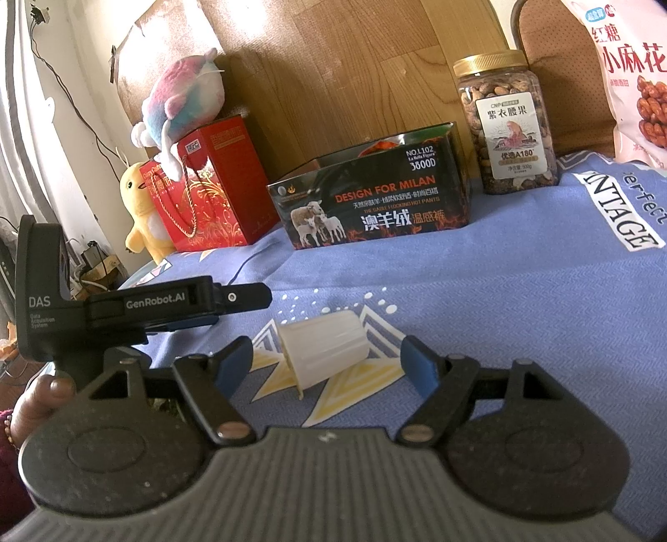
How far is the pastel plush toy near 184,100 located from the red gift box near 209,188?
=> around 14.3 cm
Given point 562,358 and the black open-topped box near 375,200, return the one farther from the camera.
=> the black open-topped box near 375,200
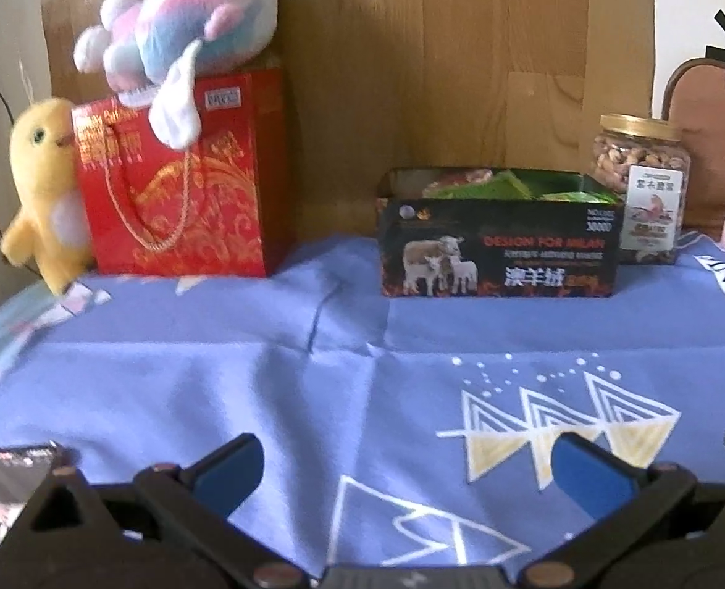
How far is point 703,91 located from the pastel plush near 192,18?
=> around 54.3 cm
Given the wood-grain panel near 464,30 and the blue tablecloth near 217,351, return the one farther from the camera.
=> the wood-grain panel
